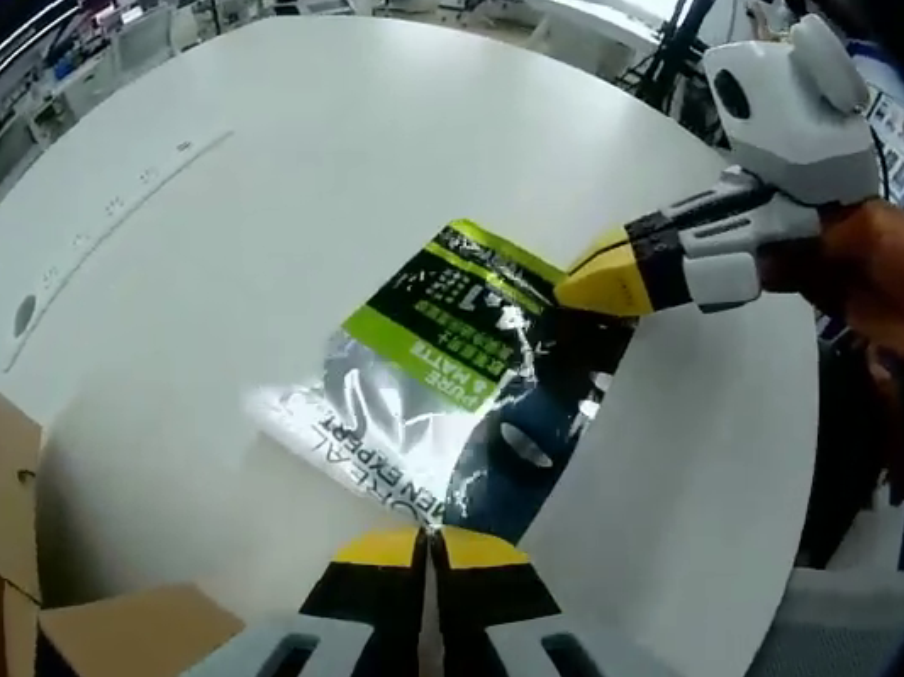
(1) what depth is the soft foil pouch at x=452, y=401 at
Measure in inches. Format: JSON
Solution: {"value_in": 6}
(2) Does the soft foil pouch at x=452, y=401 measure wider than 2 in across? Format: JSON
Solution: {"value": true}
